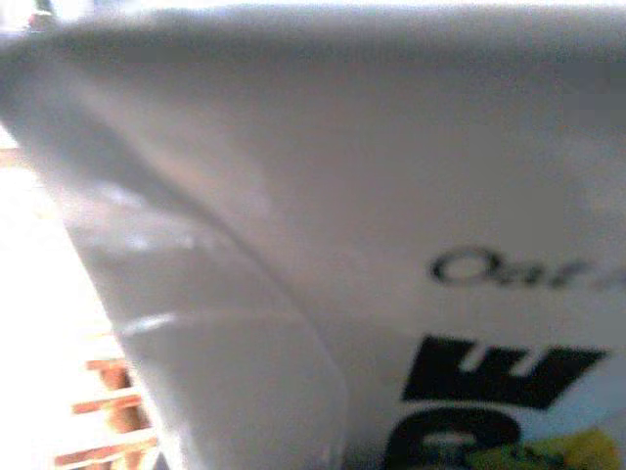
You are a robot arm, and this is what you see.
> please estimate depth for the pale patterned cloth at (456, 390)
I can't see the pale patterned cloth here.
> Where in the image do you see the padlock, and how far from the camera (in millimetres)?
No padlock in view, so I can't say.
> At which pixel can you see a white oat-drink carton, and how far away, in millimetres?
(294, 246), 50 mm
